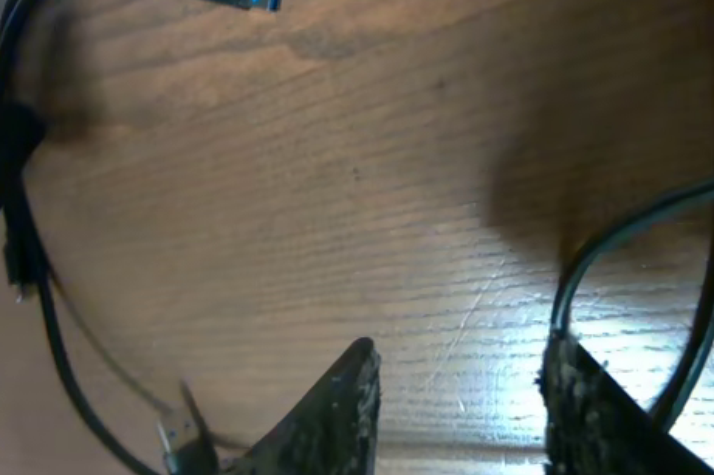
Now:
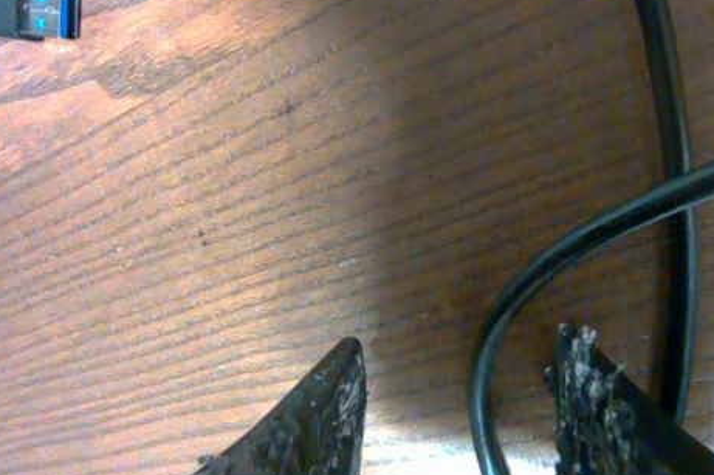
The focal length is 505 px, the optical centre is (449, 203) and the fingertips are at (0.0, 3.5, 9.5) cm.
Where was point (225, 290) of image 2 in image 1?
[369, 215]
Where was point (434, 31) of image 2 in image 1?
[563, 42]
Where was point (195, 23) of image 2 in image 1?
[374, 11]
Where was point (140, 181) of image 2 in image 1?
[312, 125]
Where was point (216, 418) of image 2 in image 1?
[347, 311]
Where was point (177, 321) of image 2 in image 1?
[327, 235]
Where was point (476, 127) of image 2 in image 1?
[585, 117]
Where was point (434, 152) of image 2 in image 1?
[551, 132]
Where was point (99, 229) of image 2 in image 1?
[273, 159]
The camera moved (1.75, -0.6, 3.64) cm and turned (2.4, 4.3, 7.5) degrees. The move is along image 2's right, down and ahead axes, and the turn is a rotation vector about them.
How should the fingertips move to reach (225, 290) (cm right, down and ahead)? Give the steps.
Match in image 1: (369, 215)
Lens distortion: small
Without the rotation = (369, 215) rotated by (-2.4, -4.3, -7.5) degrees = (333, 250)
Disparity in x = 333 - 225 = 108 px
Pixels from centre = 333 - 449 = -116 px
Depth = (focal length * move right - pixels from centre * move ahead) / disparity = (505 * 1.75 - (-116) * 3.64) / 108 = (883.75 - (-422.24)) / 108 = 1305.99 / 108 = 12.1 cm
Right of the camera = (x - centre x) * depth / focal length = (225 - 449) * 12.1 / 505 = -5.4 cm
Down from the camera = (y - centre y) * depth / focal length = (290 - 203) * 12.1 / 505 = 2.1 cm
From the fingertips = (right, down, depth) - fingertips = (-5.4, 2.1, 12.1) - (0.0, 3.5, 9.5) = (-5.4, -1.4, 2.6) cm
Between the fingers? no
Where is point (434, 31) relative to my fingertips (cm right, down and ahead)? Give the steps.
Match in image 1: (563, 42)
Lens distortion: small
Without the rotation = (563, 42) rotated by (-2.4, -4.3, -7.5) degrees = (503, 56)
Disparity in x = 503 - 434 = 69 px
Pixels from centre = 503 - 449 = 54 px
Depth = (focal length * move right - pixels from centre * move ahead) / disparity = (505 * 1.75 - 54 * 3.64) / 69 = (883.75 - 196.56) / 69 = 687.19 / 69 = 10.0 cm
Right of the camera = (x - centre x) * depth / focal length = (434 - 449) * 10.0 / 505 = -0.3 cm
Down from the camera = (y - centre y) * depth / focal length = (31 - 203) * 10.0 / 505 = -3.4 cm
From the fingertips = (right, down, depth) - fingertips = (-0.3, -3.4, 10.0) - (0.0, 3.5, 9.5) = (-0.3, -6.9, 0.5) cm
Between the fingers? no
